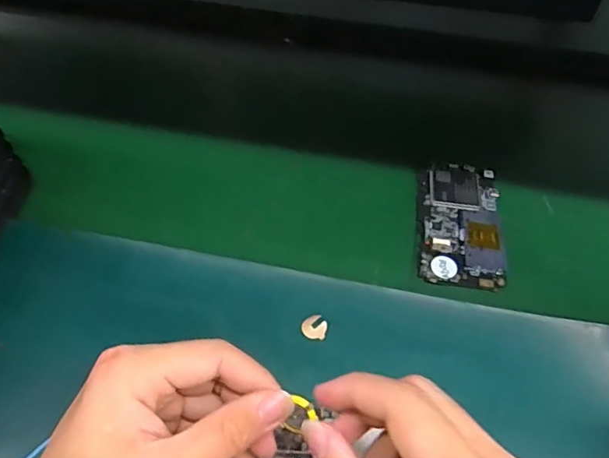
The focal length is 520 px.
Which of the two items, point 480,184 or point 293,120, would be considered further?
point 293,120

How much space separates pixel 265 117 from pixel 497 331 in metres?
0.459

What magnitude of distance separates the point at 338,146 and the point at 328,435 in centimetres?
54.5

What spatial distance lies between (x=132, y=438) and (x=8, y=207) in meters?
0.282

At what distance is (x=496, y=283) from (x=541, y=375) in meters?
0.074

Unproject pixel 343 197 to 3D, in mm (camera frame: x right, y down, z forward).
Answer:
(33, -27, 453)

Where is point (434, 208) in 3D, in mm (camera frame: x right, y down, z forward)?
(110, -17, 445)

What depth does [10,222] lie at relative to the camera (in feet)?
1.385

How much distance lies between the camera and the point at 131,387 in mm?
228

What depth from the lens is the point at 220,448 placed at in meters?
0.232

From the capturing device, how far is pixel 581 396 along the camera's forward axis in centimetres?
35.3

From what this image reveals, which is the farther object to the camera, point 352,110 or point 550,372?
point 352,110

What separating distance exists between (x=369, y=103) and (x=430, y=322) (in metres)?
0.387

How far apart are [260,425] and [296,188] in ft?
0.819

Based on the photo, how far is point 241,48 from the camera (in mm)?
648

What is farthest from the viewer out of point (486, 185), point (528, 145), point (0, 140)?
point (528, 145)

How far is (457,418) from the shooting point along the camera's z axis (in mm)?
217

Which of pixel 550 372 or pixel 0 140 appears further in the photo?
pixel 0 140

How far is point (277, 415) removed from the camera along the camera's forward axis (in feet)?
0.809

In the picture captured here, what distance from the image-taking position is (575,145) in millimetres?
676

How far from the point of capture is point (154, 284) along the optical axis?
395mm

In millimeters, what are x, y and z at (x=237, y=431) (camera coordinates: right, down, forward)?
(-30, 92, 236)

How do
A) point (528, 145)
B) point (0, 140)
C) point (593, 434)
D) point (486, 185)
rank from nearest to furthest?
point (593, 434)
point (0, 140)
point (486, 185)
point (528, 145)
